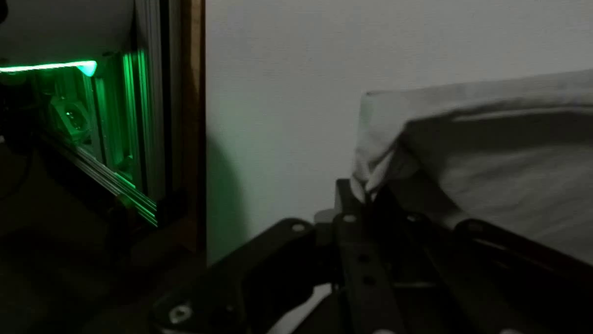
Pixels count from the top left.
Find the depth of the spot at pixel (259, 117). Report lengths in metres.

Approx. 0.312 m

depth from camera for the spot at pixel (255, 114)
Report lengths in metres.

Approx. 0.313 m

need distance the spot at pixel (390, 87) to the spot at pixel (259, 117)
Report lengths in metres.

Approx. 0.121 m

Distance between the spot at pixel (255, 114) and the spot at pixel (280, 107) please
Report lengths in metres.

Approx. 0.030 m

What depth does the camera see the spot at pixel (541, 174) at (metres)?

Approx. 0.156 m

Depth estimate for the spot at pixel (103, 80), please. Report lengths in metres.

Approx. 0.361 m

